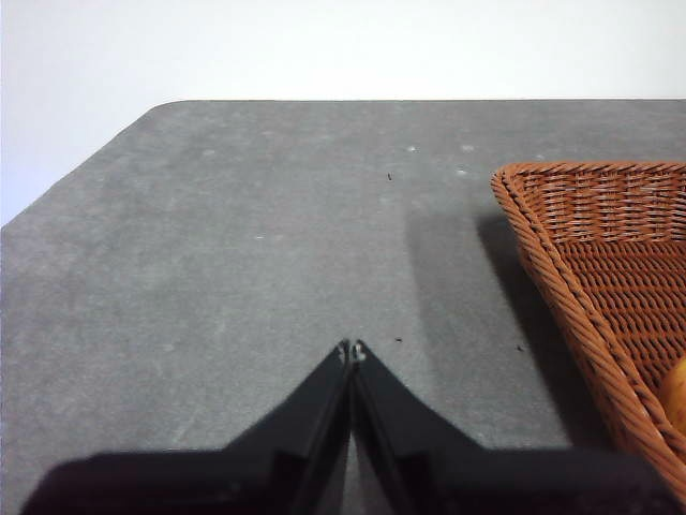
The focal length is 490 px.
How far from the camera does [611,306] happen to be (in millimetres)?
312

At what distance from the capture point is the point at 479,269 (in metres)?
0.363

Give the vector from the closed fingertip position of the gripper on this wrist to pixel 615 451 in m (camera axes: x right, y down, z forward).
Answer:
(0.126, 0.065, 0.101)

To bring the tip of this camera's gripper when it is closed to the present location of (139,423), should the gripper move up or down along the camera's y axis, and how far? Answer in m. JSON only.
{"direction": "down", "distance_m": 0.058}

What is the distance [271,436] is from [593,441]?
0.216 meters

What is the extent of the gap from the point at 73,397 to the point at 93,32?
60.2 centimetres

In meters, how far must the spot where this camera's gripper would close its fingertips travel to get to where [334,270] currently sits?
0.231

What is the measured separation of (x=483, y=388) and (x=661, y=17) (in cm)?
67.1

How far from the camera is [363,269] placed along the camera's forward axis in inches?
14.33

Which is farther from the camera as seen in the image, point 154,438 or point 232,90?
point 232,90

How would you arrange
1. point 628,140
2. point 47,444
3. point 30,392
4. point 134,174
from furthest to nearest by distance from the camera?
point 628,140
point 134,174
point 30,392
point 47,444

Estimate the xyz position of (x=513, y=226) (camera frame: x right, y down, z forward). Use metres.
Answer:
(0.100, -0.019, 0.300)

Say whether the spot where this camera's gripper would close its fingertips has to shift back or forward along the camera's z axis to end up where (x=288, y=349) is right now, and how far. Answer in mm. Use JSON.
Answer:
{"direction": "forward", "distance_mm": 163}

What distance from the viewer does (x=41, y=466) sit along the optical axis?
231 millimetres

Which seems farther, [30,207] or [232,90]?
[232,90]

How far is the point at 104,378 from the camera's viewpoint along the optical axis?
0.277m

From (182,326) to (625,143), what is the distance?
533 mm

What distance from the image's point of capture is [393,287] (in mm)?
346

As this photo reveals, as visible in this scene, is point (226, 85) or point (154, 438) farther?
point (226, 85)

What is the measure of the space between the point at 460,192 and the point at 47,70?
0.624 metres

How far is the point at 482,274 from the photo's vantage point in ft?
1.178

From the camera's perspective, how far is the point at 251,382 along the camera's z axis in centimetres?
27.3

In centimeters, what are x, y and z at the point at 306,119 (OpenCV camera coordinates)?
(-6.1, -18.8, 66.0)

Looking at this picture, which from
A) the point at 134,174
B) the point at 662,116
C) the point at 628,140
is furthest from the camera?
the point at 662,116

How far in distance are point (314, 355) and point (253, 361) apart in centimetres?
3.6

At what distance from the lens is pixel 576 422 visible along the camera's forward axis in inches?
9.89

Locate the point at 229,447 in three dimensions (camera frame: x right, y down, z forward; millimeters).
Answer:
(-20, 31, 79)
